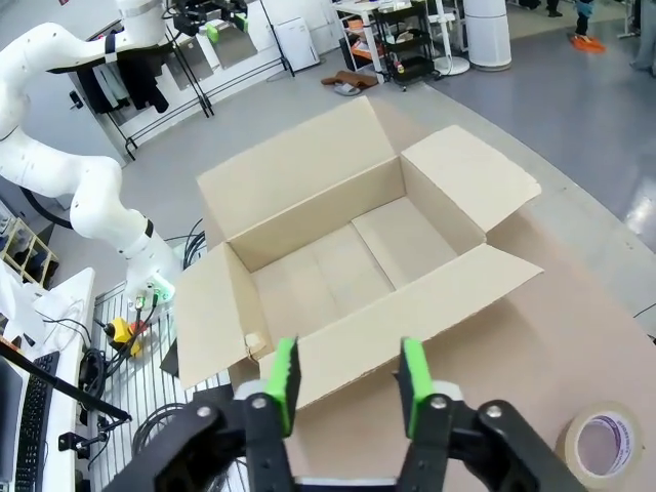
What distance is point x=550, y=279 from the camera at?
Estimated at 0.503 m.
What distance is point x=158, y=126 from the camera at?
Estimated at 3.799 m.
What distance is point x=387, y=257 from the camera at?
Estimated at 0.629 m.
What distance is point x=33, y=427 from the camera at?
Estimated at 0.673 m.
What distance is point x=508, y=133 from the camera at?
Estimated at 2.104 m.
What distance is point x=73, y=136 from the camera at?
Estimated at 3.092 m.
